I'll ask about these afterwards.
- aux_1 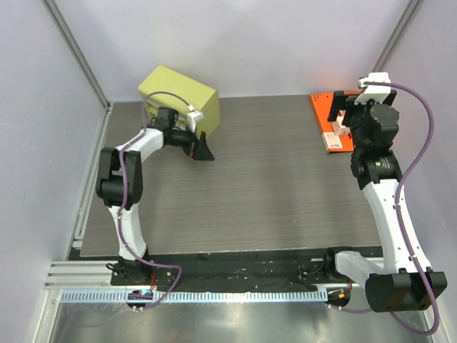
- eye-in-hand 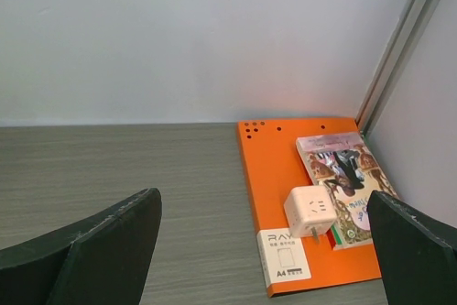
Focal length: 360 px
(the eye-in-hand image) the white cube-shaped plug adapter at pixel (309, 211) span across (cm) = 7
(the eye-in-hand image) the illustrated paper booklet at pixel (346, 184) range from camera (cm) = 58
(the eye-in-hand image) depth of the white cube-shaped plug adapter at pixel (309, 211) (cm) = 50
